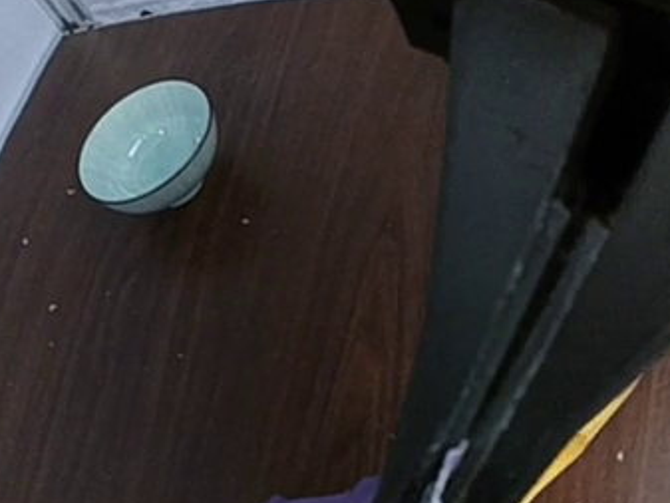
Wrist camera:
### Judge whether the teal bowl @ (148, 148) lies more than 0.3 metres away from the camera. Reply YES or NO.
YES

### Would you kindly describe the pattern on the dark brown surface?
It has a streaky wood-grain pattern.

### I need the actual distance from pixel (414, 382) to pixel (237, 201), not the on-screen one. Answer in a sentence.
In the real scene, pixel (414, 382) and pixel (237, 201) are separated by 0.42 metres, point to point.

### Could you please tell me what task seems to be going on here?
Possibly handling something purple

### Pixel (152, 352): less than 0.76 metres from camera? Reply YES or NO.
YES

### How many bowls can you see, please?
There is one bowl in view.

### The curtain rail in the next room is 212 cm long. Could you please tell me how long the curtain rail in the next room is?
The curtain rail is 212 cm long.

